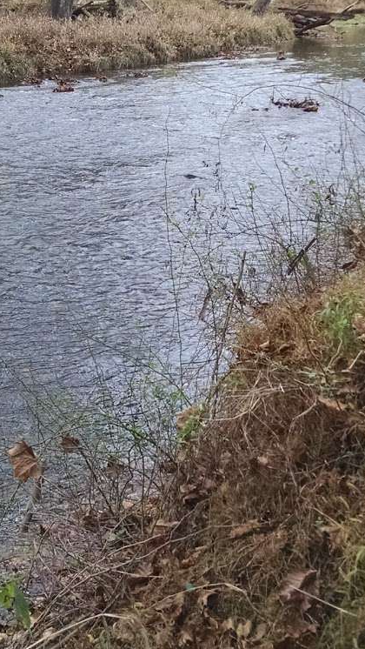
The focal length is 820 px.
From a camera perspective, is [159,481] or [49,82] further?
[49,82]

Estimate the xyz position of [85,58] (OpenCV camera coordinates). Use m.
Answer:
(-2.23, -6.15, 18.53)

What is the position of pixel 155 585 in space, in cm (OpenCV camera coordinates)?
(-10, 93, 305)

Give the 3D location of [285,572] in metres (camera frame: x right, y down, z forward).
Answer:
(0.33, 0.80, 2.80)

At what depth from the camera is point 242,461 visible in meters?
3.22

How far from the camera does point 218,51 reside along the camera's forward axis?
73.3ft

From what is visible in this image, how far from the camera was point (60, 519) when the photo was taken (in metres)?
3.81

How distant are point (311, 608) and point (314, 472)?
1.62 feet

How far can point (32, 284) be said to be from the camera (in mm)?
6642

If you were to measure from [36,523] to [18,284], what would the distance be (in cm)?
308

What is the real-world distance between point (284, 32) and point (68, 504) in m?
24.8

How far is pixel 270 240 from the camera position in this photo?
254 inches

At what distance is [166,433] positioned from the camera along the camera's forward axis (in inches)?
169

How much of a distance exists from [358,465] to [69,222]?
564 cm

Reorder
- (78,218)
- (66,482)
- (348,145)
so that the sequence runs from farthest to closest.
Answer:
(348,145), (78,218), (66,482)

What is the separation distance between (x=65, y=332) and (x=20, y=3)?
23.9 metres

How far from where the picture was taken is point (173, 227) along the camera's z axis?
307 inches

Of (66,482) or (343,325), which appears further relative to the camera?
(66,482)

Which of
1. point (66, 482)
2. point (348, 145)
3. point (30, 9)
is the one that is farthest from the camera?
point (30, 9)

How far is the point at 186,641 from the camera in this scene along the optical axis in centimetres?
278

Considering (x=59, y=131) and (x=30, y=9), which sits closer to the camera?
(x=59, y=131)

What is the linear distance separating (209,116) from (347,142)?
304 cm

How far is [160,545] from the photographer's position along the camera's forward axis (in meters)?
3.21
